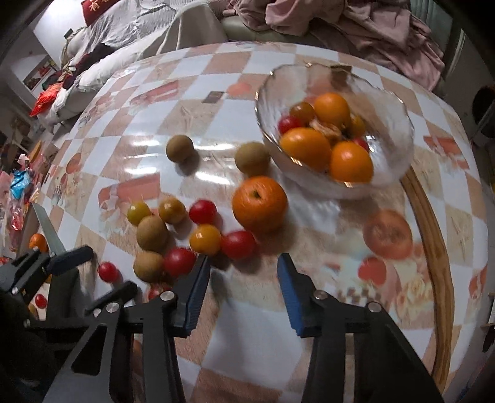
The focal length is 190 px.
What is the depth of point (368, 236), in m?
0.120
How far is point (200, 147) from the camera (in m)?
0.171
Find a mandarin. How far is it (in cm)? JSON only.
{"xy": [351, 164], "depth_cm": 10.6}
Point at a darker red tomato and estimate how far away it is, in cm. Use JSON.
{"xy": [238, 245], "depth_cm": 11.9}
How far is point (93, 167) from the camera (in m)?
0.198
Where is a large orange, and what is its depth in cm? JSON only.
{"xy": [260, 200], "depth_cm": 11.2}
